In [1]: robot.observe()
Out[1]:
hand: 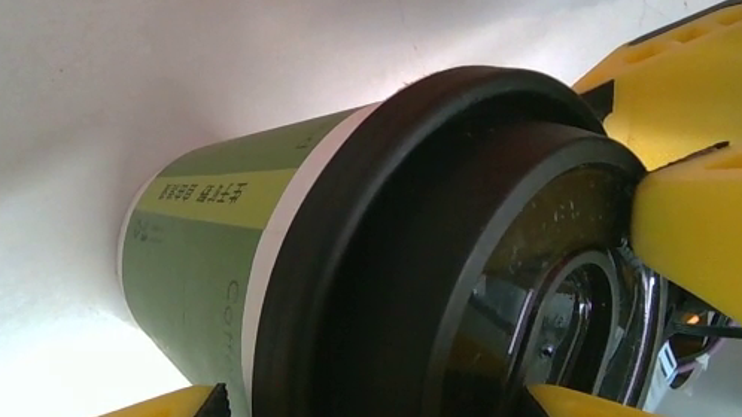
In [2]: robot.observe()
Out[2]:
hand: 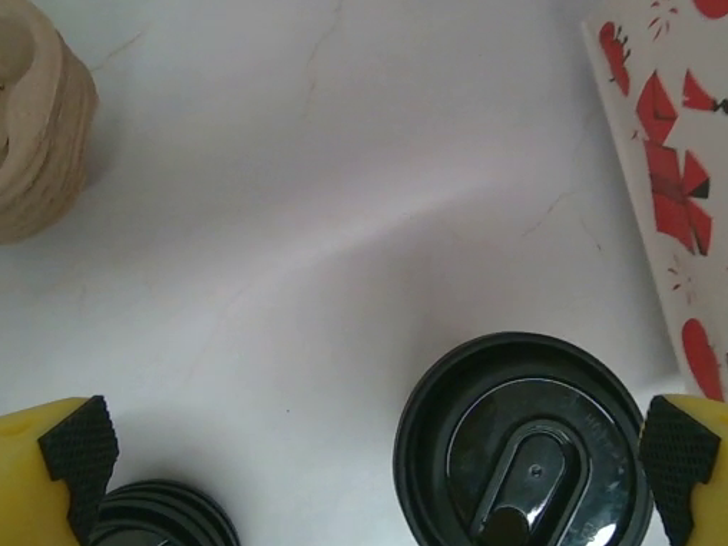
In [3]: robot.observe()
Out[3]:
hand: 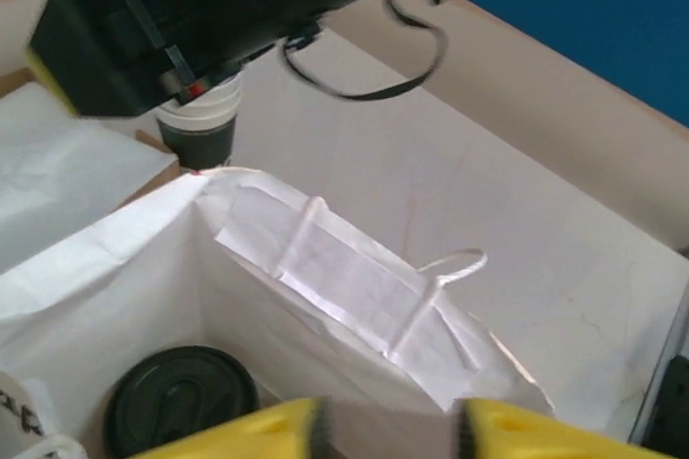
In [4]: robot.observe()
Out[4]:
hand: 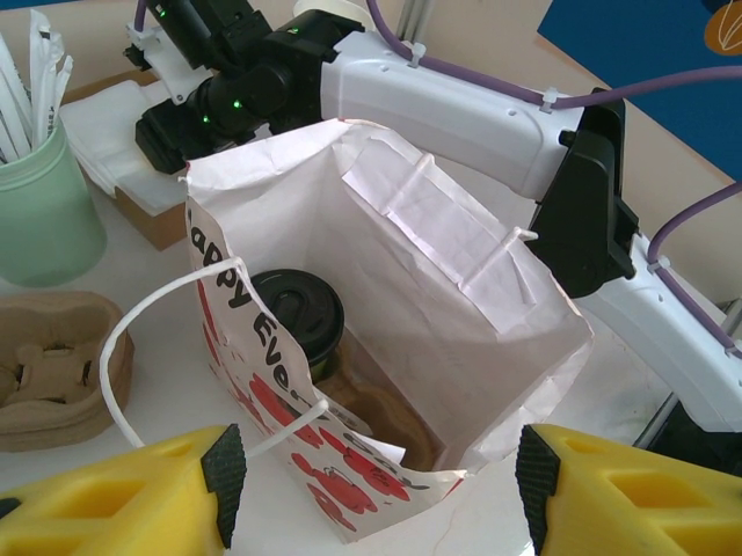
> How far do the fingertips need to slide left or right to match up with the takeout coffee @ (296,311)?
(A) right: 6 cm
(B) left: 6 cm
B
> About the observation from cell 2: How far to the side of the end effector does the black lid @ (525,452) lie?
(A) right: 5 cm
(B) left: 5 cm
A
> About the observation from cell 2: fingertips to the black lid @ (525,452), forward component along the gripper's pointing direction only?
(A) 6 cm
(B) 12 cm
A
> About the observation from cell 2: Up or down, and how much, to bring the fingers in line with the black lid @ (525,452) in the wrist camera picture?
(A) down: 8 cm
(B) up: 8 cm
A
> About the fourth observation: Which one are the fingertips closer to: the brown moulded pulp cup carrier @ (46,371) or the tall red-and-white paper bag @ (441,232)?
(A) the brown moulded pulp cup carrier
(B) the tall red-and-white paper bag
B
